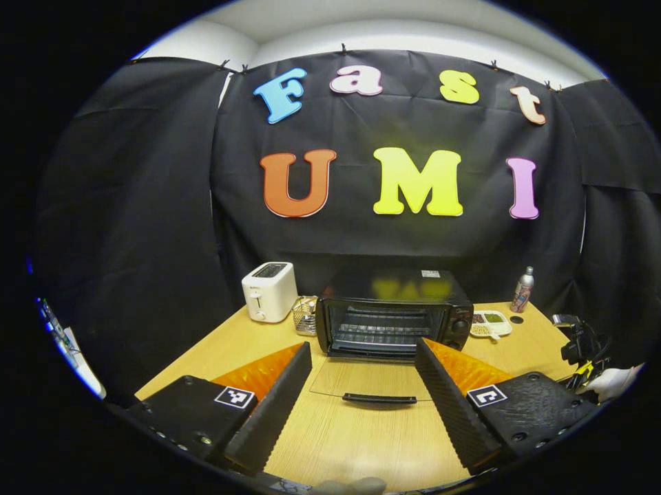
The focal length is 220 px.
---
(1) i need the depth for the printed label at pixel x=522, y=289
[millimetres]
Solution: 492 mm.
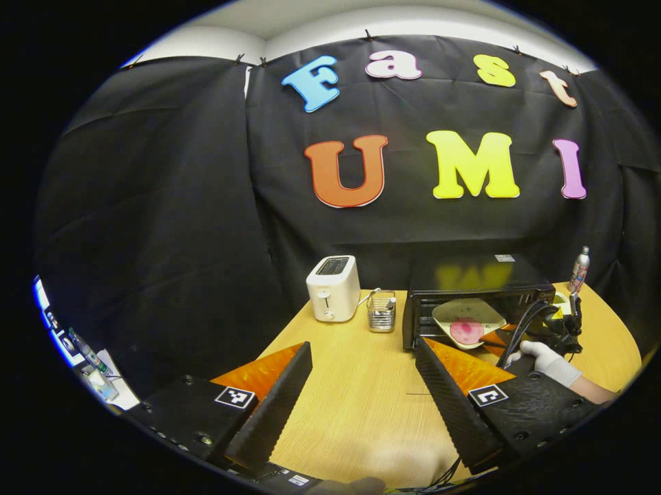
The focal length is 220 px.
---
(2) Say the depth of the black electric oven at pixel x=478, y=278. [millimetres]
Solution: 375 mm.
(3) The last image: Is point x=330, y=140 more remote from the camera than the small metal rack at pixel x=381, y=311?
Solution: Yes.
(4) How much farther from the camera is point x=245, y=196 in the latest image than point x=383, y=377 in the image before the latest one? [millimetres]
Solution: 382 mm.
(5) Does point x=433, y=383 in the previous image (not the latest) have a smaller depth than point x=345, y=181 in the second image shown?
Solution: Yes.
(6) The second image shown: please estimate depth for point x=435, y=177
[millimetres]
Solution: 664 mm.
